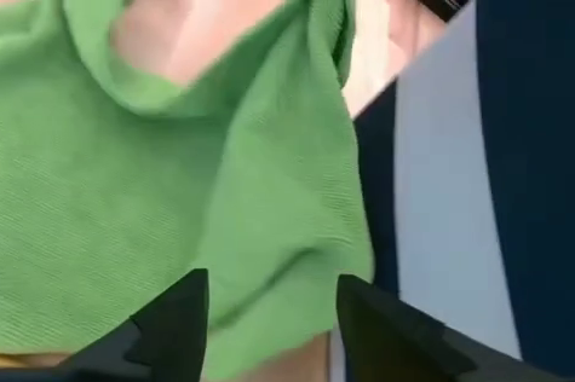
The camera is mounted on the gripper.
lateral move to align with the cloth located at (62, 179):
11.9 centimetres to the left
